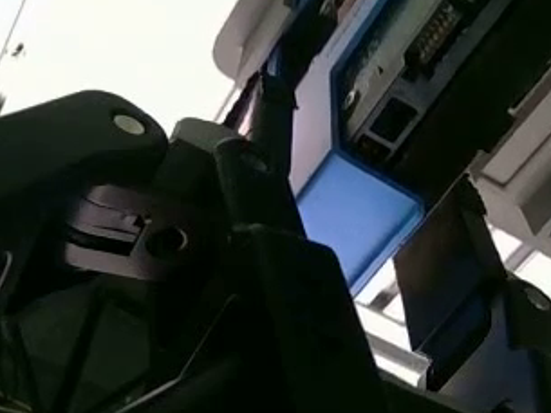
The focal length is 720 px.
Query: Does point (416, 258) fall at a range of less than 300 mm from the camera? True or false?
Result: true
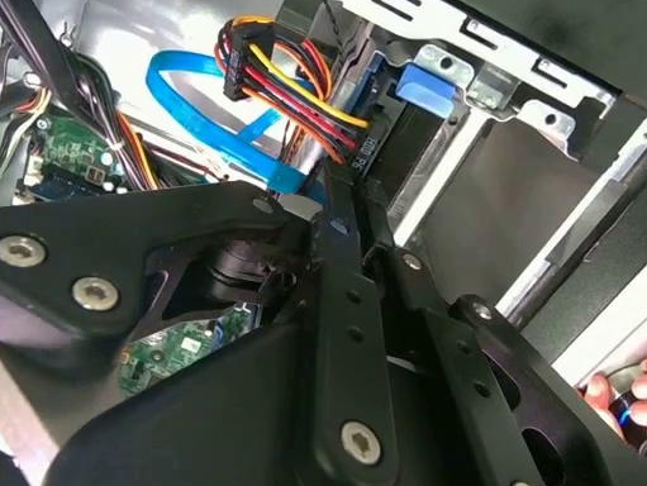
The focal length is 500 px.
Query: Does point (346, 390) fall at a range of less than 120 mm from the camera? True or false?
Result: true
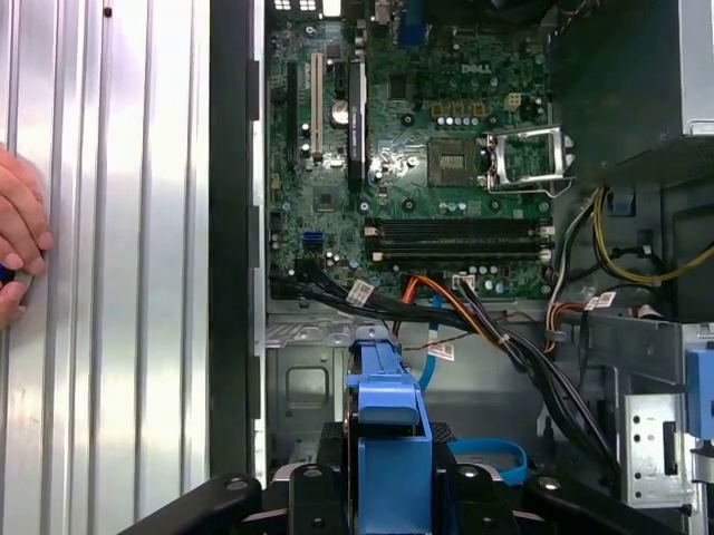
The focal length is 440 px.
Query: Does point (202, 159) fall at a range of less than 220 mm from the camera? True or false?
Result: false
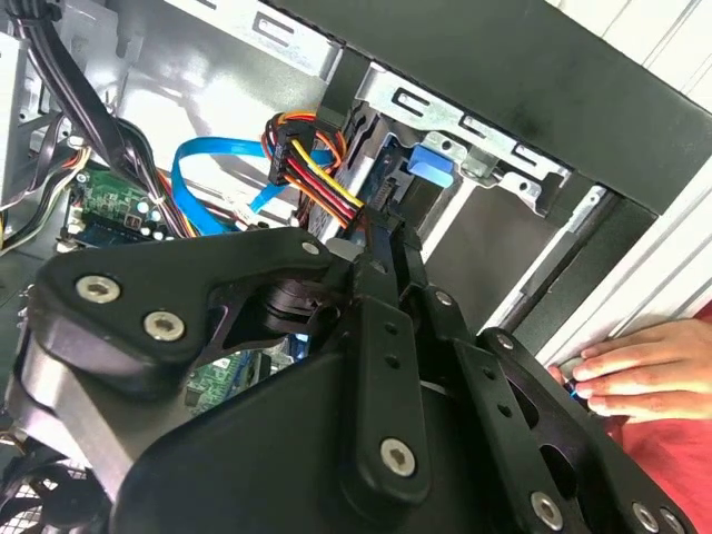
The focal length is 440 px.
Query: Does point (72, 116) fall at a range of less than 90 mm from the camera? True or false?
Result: false
